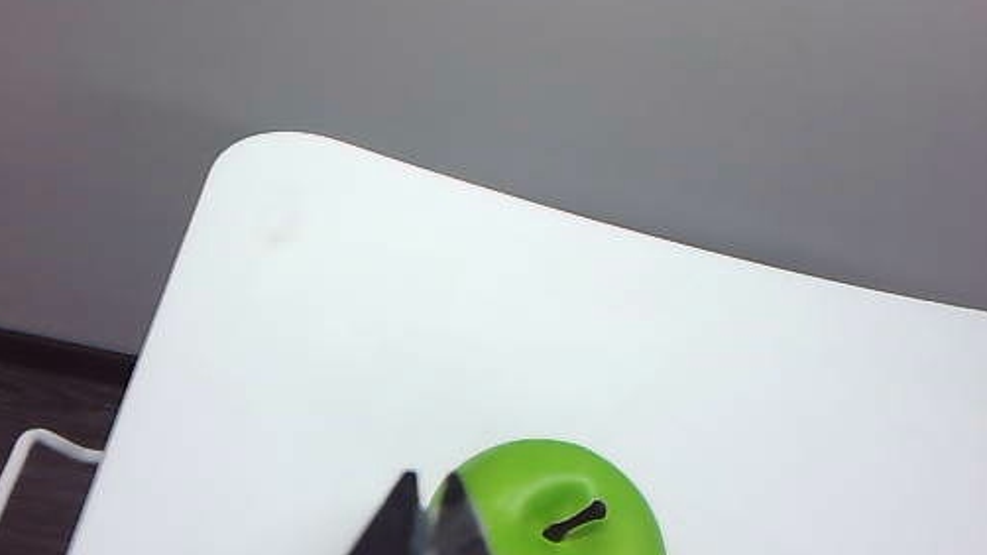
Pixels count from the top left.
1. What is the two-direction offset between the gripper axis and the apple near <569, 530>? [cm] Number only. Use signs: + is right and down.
[+2.5, +15.0]
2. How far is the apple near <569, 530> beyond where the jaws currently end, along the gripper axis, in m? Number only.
0.115
